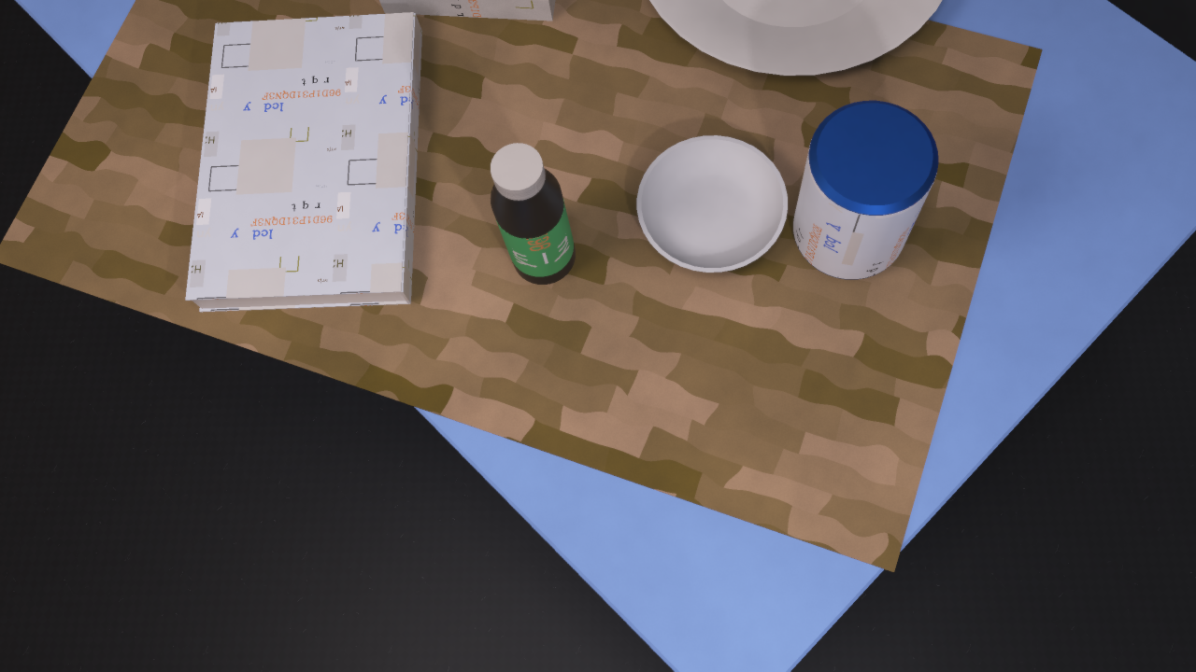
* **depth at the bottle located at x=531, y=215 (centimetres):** 66.4
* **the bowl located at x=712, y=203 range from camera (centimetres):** 76.5
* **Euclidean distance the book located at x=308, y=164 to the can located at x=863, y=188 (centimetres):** 37.4
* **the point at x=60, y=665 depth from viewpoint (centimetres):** 135.8
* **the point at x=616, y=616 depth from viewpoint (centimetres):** 132.9
